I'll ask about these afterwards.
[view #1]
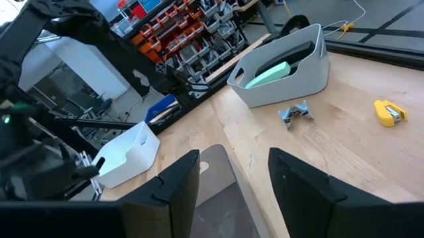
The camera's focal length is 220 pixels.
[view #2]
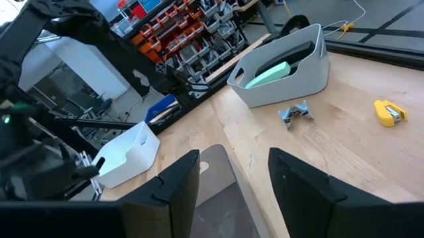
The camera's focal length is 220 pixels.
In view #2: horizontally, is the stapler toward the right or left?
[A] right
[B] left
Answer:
A
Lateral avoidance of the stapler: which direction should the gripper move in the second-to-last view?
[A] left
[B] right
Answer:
A
